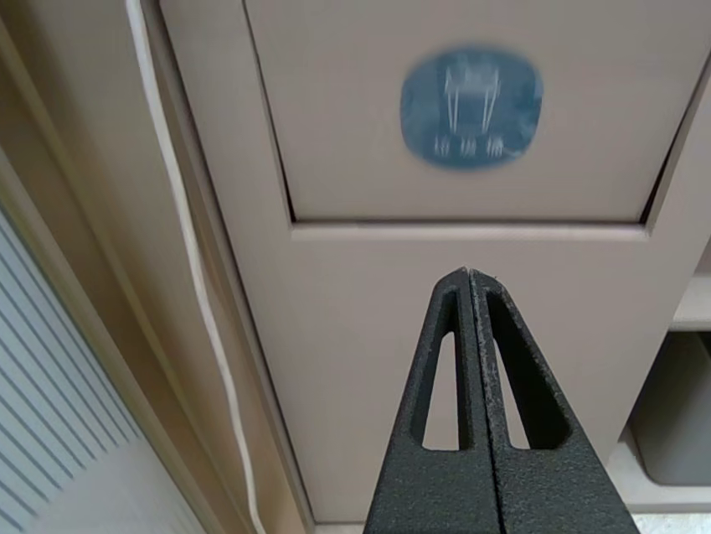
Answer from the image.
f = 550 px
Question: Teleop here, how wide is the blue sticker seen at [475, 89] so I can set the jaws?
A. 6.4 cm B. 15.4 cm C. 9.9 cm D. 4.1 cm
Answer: C. 9.9 cm

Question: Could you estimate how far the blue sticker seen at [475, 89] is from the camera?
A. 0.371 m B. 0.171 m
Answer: A. 0.371 m

